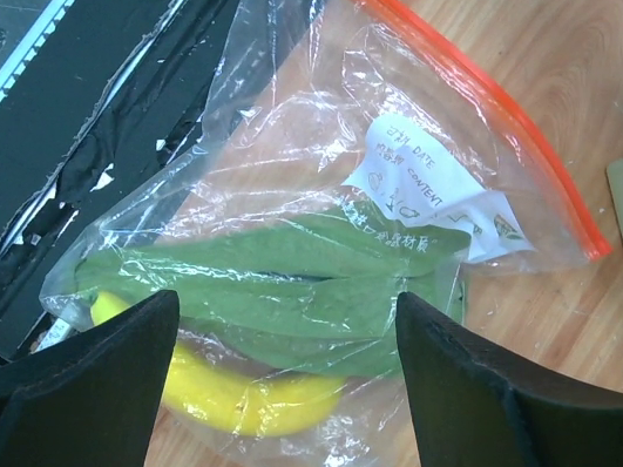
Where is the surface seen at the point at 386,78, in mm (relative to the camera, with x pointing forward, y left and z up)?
(229, -37, 77)

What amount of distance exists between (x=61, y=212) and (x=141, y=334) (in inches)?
8.34

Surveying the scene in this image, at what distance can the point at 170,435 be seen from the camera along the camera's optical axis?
11.32 inches

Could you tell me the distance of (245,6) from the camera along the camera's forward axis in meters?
0.302

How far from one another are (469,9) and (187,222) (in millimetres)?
239

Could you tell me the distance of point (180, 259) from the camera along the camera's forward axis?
0.241 metres

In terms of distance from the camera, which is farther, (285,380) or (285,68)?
(285,68)

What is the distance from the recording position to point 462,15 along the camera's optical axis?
0.314 meters

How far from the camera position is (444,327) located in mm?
109

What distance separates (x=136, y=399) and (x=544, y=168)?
206mm

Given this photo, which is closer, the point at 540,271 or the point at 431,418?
the point at 431,418

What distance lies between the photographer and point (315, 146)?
30.2 centimetres

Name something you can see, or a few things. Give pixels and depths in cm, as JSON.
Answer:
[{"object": "orange-red zip strip", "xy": [515, 114], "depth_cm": 21.3}, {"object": "zip-top bag", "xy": [285, 142], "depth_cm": 30.1}, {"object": "yellow banana", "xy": [250, 394], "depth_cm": 24.6}, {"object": "white label", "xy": [432, 195], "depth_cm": 23.2}]

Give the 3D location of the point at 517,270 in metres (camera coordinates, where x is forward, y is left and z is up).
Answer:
(0.309, -0.140, -0.025)

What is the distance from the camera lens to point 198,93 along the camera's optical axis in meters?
0.297

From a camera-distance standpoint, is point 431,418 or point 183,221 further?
point 183,221

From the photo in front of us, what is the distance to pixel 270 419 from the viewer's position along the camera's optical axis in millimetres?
248
